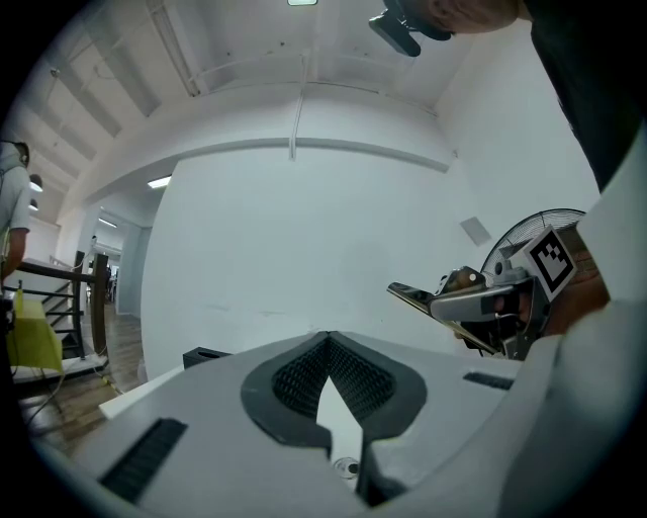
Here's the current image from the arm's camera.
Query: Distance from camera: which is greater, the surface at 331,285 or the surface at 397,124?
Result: The surface at 397,124.
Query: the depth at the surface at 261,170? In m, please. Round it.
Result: 0.87 metres.
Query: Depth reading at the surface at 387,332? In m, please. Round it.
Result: 0.74 metres.
